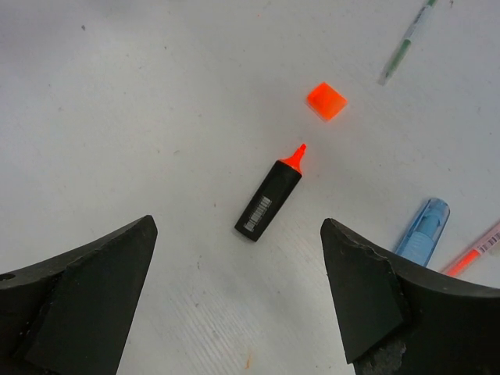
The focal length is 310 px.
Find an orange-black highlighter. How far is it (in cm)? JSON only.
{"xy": [283, 176], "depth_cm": 27.3}
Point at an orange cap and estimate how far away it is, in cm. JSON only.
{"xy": [325, 101], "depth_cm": 29.3}
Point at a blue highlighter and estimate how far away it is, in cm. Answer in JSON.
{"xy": [419, 242], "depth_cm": 25.2}
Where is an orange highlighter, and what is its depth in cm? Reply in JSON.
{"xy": [476, 253], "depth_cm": 25.2}
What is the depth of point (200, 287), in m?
0.269
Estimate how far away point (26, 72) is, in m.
0.342
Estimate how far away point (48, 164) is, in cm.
31.1
